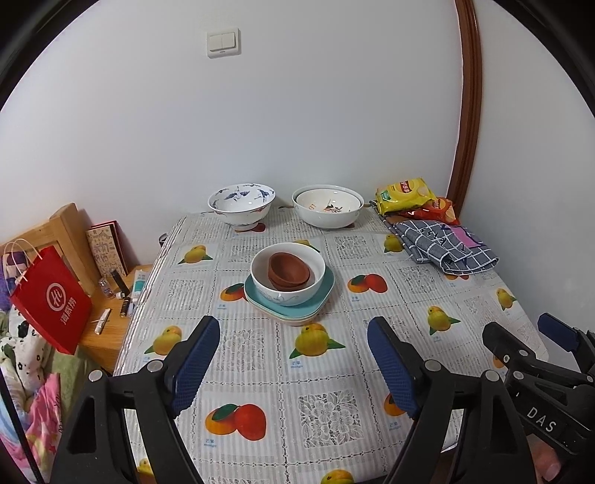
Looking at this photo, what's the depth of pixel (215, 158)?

597 mm

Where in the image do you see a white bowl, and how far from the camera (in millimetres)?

(287, 277), 384 mm

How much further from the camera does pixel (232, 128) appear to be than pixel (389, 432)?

329 mm

